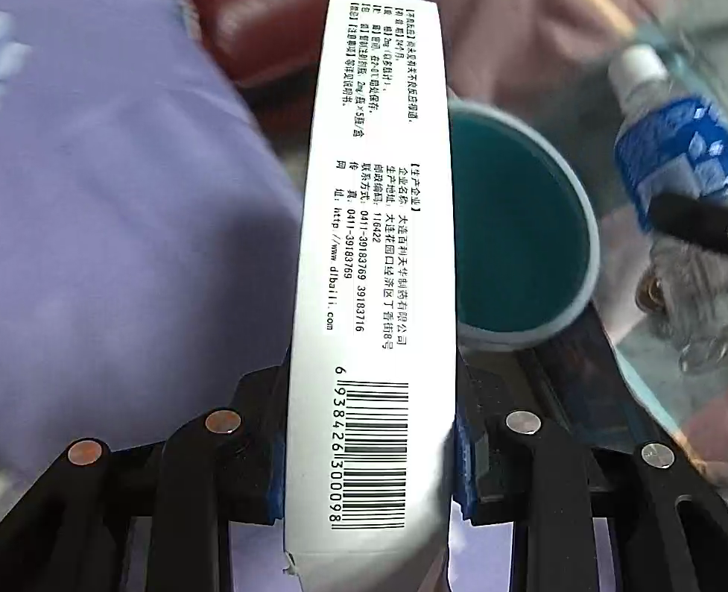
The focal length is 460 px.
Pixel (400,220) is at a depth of 96 mm.
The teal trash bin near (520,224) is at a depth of 474 mm.
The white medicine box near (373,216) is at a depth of 95 mm.
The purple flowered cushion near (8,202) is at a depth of 204 mm.
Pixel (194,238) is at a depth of 229 mm.
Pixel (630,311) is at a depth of 399 mm.
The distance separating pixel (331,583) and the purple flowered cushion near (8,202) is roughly 257 mm.
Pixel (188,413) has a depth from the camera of 203 mm.
